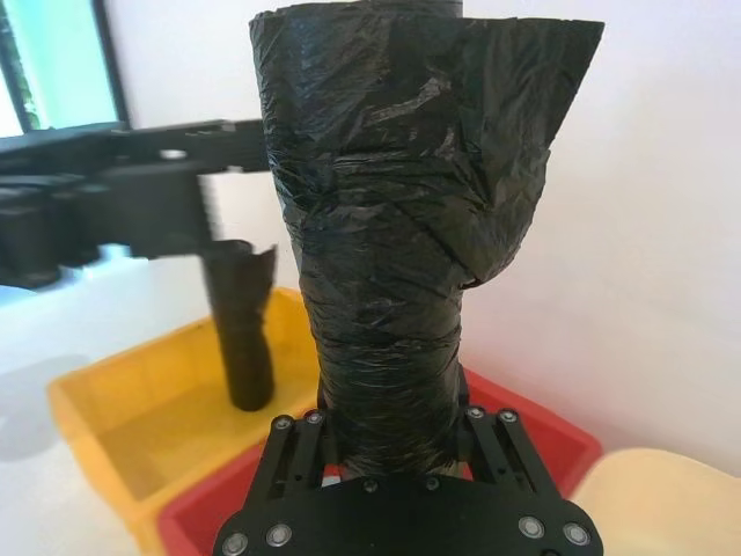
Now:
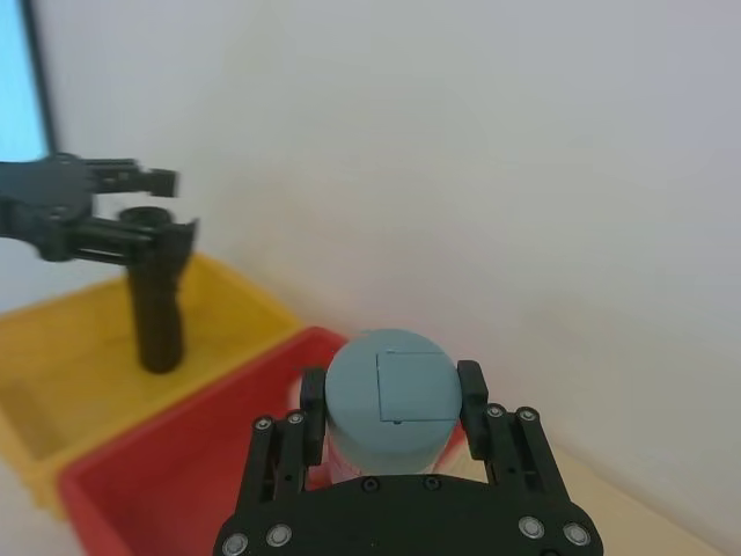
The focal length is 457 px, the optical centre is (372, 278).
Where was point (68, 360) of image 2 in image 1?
[165, 402]
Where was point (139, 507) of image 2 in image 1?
hidden
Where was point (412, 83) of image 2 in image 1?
hidden
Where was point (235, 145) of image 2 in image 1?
hidden
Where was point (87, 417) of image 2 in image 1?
[185, 457]
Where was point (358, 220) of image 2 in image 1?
hidden
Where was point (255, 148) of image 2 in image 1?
hidden
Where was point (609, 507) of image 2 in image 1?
out of view
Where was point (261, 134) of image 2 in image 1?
hidden
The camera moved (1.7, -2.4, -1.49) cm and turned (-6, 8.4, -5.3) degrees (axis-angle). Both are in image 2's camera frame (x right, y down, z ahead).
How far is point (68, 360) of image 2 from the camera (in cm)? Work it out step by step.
In image 1: (165, 402)
Lens distortion: small
With the camera's turn undone = (165, 402) rotated by (6, -8.4, 5.3) degrees = (74, 336)
Shift in y = 336 - 360 = -24 px
Pixels from centre = 336 - 278 = 58 px
Depth = (focal length · move down - pixels from centre · move ahead) / shift = (457 · (-2.4) - 58 · (-1.49)) / (-24) = (-1096.8 - (-86.42)) / (-24) = -1010.38 / (-24) = 42.1 cm
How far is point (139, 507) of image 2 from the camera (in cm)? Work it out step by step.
In image 1: hidden, so can't triangulate
Depth ≈ 31.5 cm
